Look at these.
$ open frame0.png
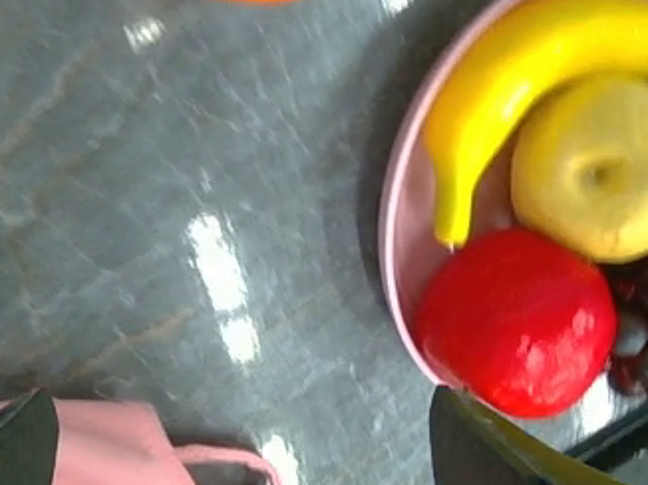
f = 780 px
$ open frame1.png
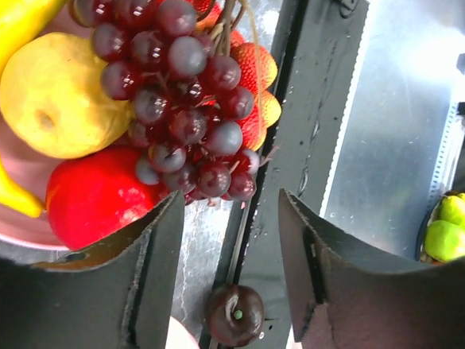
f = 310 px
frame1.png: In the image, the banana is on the left.
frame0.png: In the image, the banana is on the right.
